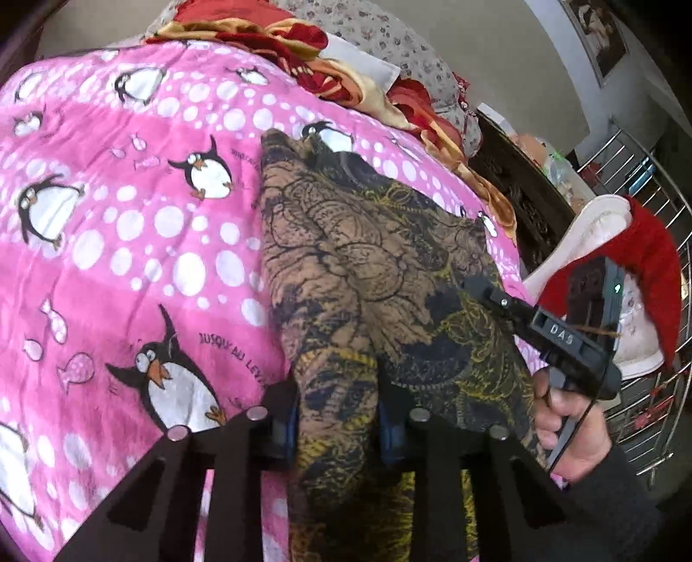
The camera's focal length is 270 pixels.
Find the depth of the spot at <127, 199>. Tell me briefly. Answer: I'd estimate 10.9 centimeters.
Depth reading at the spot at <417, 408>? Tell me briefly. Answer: Maybe 8.4 centimeters.
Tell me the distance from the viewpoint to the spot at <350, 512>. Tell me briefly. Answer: Around 6.7 centimeters.
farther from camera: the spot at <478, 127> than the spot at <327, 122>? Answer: Yes.
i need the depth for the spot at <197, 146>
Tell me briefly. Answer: Looks like 14.8 centimeters.
